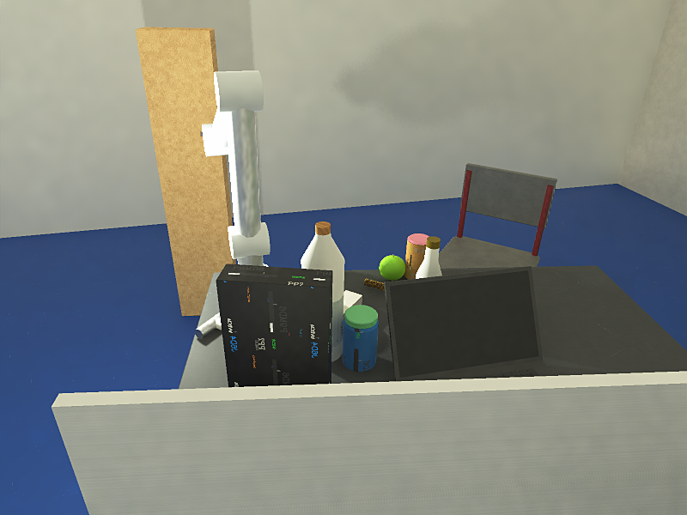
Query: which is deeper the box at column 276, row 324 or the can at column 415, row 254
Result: the can
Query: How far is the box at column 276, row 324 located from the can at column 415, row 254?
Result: 60.9cm
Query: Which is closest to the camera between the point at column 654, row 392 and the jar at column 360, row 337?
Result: the point at column 654, row 392
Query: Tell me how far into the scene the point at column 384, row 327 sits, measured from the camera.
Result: 120.1cm
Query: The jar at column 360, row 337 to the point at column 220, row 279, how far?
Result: 33.7cm
